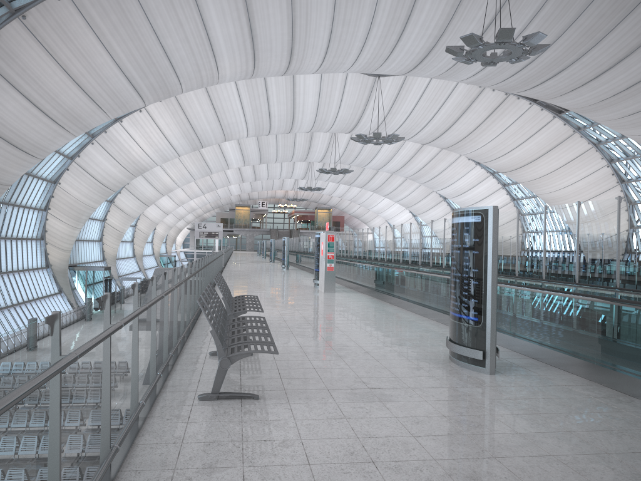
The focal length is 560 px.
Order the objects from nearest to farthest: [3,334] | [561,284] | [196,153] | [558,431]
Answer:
[3,334] → [558,431] → [561,284] → [196,153]

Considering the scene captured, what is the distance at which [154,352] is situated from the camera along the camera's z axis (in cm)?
529

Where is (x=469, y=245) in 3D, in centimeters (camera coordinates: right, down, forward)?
(173, 5, 646)

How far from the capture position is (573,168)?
48055 millimetres

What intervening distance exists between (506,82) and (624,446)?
3280 centimetres

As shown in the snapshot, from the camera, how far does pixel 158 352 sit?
19.2 ft

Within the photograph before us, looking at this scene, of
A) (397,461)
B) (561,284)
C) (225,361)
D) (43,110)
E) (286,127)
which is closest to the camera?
(397,461)

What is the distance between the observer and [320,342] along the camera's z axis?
7.97m

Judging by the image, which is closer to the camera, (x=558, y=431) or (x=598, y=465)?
(x=598, y=465)

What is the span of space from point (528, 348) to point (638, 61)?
91.5 ft

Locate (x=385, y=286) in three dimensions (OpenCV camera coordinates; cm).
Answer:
(173, 122, 1467)

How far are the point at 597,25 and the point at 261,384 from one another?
2849cm

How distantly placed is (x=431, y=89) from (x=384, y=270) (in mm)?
31719

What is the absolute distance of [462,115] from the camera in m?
45.6

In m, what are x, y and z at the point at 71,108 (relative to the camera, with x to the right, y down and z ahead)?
(-11.98, -6.36, 26.67)

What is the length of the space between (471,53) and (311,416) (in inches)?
816

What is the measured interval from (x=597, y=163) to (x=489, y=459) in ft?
162

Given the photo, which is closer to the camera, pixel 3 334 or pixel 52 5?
pixel 3 334

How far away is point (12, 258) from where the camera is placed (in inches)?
1483

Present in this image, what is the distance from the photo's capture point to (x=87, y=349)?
261 cm

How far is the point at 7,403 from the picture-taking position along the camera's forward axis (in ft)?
5.57

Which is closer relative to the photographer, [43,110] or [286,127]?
[43,110]

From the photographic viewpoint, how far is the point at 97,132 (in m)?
40.2
